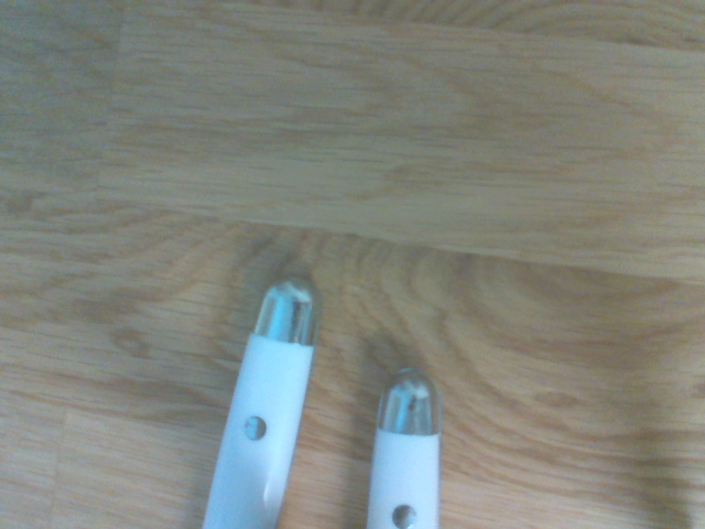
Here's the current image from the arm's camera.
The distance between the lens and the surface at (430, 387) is 0.14 m.
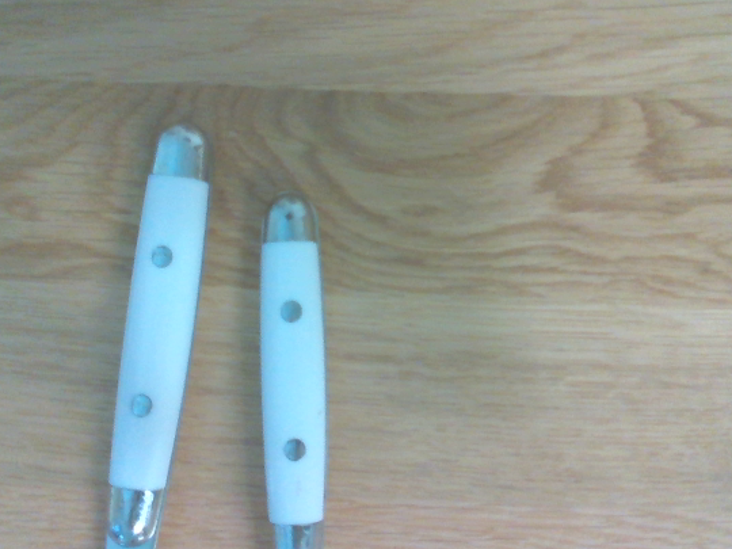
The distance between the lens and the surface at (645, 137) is 0.21 m.
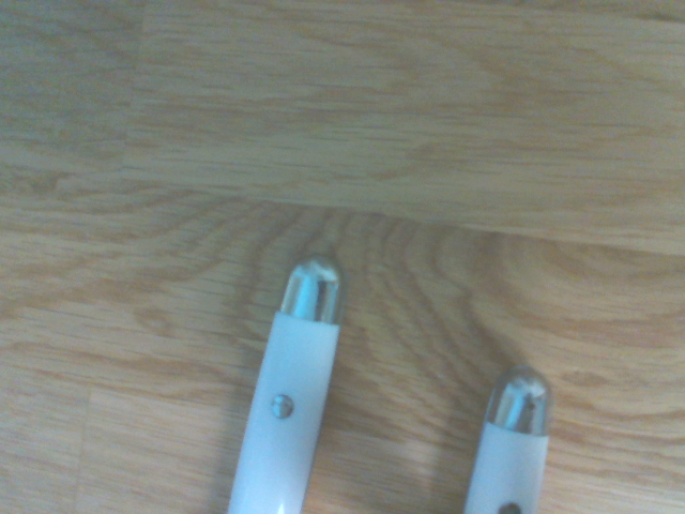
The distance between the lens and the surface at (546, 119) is 0.15 m.
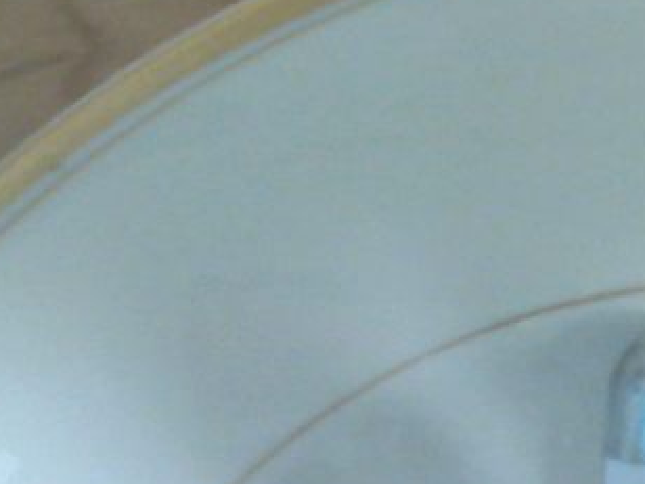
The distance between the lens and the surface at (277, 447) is 0.18 m.
